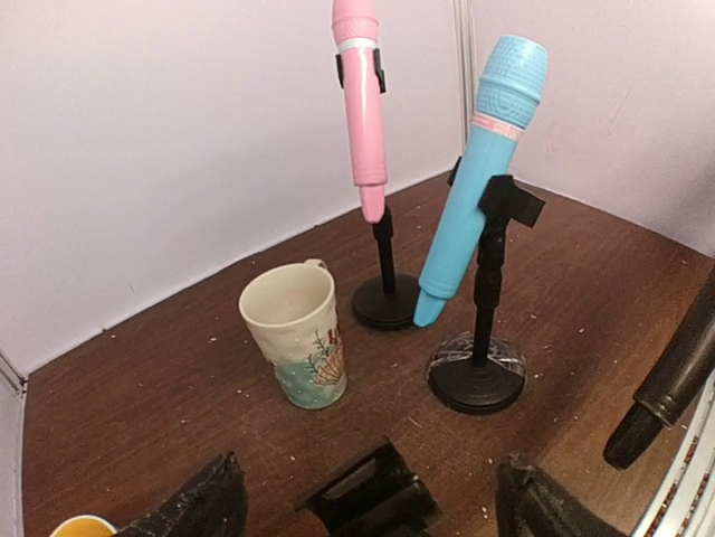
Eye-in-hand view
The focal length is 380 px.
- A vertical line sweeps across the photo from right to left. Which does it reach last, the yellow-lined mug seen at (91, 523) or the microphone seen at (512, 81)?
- the yellow-lined mug
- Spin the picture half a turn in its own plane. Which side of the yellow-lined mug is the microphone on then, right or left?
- left
